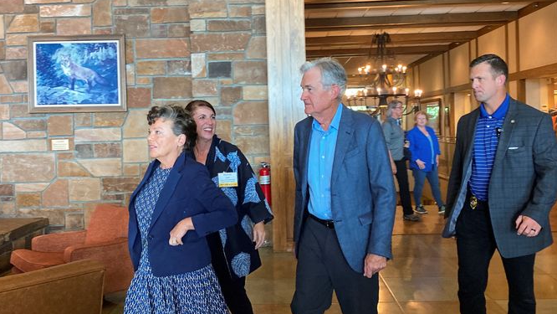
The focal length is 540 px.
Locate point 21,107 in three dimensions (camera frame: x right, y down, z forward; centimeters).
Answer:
(-277, -53, 582)

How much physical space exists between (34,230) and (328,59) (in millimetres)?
4341

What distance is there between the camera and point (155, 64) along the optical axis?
224 inches

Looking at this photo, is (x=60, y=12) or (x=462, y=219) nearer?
(x=462, y=219)

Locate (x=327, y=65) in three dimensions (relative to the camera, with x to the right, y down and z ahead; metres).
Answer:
(0.22, -0.41, 2.38)

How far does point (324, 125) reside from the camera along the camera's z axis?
244 centimetres

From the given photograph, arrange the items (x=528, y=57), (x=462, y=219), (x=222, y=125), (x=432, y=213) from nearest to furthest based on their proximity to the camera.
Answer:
(x=462, y=219)
(x=222, y=125)
(x=432, y=213)
(x=528, y=57)

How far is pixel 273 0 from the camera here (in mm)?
5259

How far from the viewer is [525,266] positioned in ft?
8.44

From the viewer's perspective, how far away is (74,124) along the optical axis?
5.79 meters

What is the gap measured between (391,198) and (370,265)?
0.98ft

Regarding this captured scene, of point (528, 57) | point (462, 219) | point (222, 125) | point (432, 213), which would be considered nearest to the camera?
point (462, 219)

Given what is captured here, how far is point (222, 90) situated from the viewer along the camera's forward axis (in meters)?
5.49

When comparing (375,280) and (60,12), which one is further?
(60,12)

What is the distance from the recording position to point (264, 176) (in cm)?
512

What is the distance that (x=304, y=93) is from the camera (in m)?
2.40

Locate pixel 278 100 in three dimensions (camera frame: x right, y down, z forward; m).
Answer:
(0.00, -0.55, 5.29)

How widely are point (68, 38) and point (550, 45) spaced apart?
8.00 m

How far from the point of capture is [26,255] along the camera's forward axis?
421 cm

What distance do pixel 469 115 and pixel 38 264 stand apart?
10.5ft

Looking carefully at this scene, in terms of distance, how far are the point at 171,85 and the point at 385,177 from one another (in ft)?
12.7

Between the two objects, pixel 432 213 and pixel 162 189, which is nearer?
pixel 162 189

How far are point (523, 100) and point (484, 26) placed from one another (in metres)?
2.37
